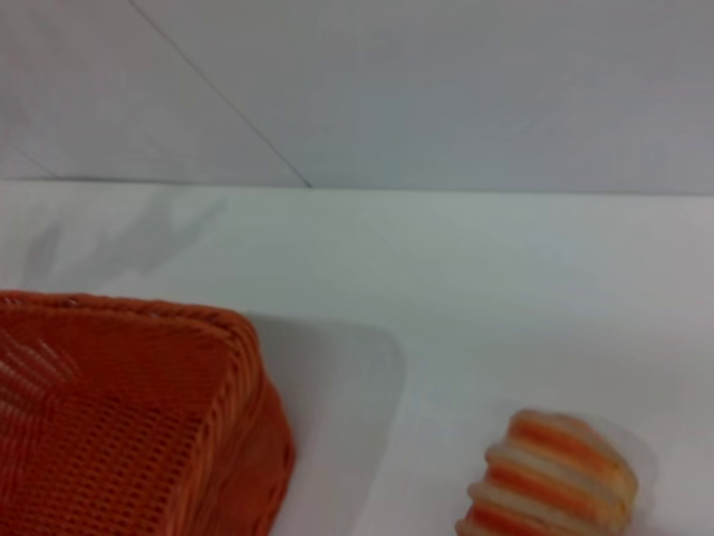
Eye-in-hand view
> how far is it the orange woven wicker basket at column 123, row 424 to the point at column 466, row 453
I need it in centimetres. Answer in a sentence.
The segment joining the orange woven wicker basket at column 123, row 424 and the point at column 466, row 453 has a length of 24.7 cm.
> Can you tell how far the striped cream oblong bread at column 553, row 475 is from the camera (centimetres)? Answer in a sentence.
The distance from the camera to the striped cream oblong bread at column 553, row 475 is 29.1 cm.
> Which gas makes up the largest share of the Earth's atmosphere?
Nitrogen makes up the largest share of the Earth's atmosphere.
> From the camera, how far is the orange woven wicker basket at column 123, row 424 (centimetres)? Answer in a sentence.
From the lens, the orange woven wicker basket at column 123, row 424 is about 46.7 cm away.
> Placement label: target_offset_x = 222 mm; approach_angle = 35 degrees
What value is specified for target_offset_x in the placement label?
The value specified for target_offset_x is 222 mm.
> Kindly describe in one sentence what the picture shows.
The picture shows part of a woven orange-red basket and a ridged, striped bread-like item on a white surface.
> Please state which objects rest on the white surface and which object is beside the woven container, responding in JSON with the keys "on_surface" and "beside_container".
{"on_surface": ["orange-red woven basket", "striped cream and orange bread-like item"], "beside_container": "striped cream and orange bread-like item"}
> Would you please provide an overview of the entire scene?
A white surface extends across the scene and meets a pale grey background that has a thin dark diagonal line on it. A woven basket stands at the lower left, casting a soft shadow to its right, while a ridged item with cream and orange bands lies at the lower right. The image is somewhat blurry.
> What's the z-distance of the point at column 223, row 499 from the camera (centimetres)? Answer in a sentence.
From the viewpoint of this photo, the point at column 223, row 499 is 32.4 cm away.
